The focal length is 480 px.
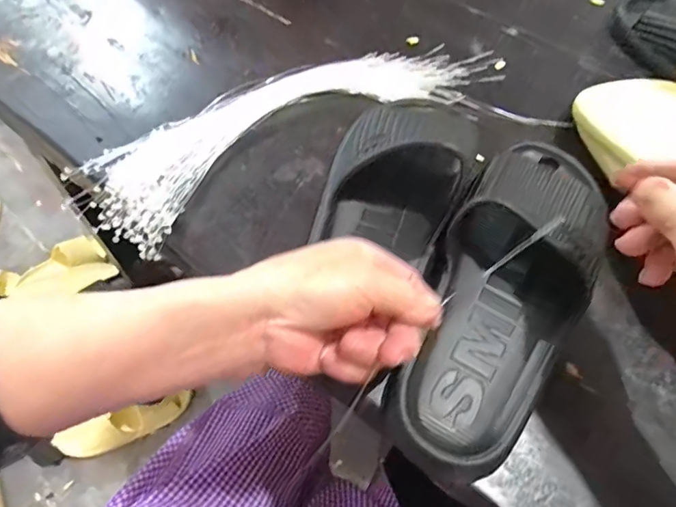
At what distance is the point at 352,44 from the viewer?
0.525 meters

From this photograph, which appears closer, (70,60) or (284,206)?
(284,206)

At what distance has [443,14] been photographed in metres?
0.555

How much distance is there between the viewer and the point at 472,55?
510 millimetres

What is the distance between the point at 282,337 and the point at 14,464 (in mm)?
1195

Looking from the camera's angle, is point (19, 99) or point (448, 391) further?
point (19, 99)

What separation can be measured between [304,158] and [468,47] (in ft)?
0.816

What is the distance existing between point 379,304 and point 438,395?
0.099 meters

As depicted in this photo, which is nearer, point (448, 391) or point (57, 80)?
point (448, 391)

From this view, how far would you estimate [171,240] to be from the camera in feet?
1.223

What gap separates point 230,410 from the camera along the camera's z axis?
2.116 feet

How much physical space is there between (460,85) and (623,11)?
231 millimetres

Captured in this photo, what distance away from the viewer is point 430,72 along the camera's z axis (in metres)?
0.483

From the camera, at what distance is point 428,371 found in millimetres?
314

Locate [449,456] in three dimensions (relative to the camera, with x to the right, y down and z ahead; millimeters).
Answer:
(66, 121, 283)

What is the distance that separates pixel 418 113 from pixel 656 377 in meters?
0.280

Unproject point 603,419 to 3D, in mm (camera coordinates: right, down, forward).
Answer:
(191, 119, 342)

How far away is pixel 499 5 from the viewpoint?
56.9cm

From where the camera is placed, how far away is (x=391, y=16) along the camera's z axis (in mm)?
548

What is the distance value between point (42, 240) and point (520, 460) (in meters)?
1.500

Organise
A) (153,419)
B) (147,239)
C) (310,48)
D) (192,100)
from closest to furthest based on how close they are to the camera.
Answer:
(147,239) → (192,100) → (310,48) → (153,419)

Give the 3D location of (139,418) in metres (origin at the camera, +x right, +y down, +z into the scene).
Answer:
(-0.456, 0.378, 1.088)

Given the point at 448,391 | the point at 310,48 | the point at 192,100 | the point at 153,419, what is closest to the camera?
the point at 448,391
